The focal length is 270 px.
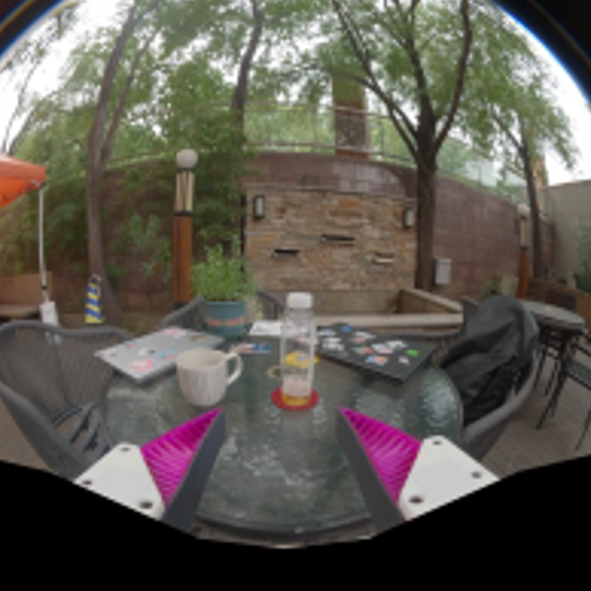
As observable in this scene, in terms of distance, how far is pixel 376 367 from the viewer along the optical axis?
22.24 inches

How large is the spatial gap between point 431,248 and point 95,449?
4.21m

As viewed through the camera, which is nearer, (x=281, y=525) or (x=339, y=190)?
(x=281, y=525)

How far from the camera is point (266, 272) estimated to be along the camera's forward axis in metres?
3.45

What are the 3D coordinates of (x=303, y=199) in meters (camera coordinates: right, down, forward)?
(0.107, -1.260, 3.340)

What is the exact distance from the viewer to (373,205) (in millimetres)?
3455

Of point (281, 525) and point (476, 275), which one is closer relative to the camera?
point (281, 525)

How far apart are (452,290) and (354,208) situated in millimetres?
2179

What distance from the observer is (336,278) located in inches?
140.41

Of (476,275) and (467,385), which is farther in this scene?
(476,275)

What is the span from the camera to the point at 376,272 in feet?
11.89

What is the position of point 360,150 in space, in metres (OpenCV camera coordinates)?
(0.969, -2.116, 3.392)

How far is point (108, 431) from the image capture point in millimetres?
296

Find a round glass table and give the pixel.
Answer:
(248, 491)

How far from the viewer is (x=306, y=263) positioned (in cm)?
348.4

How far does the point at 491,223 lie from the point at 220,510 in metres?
5.47

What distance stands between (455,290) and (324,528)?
4611 millimetres

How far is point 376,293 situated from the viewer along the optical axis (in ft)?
12.06
